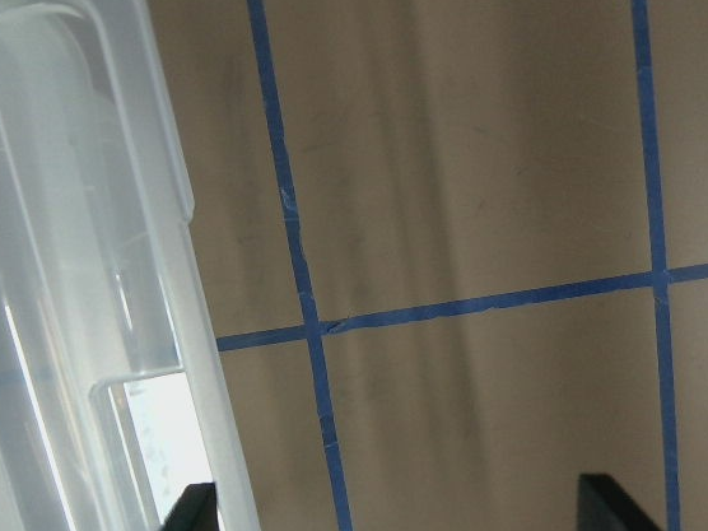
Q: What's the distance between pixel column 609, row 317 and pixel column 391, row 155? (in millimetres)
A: 186 mm
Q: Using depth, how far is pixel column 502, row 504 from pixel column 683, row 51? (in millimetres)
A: 330 mm
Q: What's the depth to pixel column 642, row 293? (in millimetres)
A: 404 mm
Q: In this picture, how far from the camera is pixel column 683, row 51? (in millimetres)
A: 379 mm
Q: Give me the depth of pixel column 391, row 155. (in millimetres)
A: 387 mm
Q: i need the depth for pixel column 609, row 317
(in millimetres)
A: 406 mm
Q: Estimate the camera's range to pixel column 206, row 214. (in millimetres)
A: 391 mm
